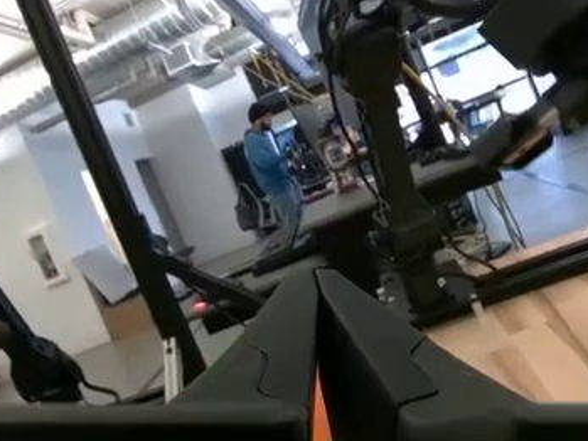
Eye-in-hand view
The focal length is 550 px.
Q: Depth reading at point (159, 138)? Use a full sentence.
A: Point (159, 138) is at a depth of 5.31 meters.
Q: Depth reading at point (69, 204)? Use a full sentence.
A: Point (69, 204) is at a depth of 5.11 meters.
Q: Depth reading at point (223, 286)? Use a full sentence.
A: Point (223, 286) is at a depth of 0.84 meters.
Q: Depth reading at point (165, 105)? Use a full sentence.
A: Point (165, 105) is at a depth of 5.29 meters.
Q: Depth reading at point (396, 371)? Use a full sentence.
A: Point (396, 371) is at a depth of 0.07 meters.
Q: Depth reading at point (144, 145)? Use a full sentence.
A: Point (144, 145) is at a depth of 5.30 meters.
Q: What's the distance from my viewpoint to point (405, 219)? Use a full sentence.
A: Point (405, 219) lies at roughly 0.72 meters from the camera.
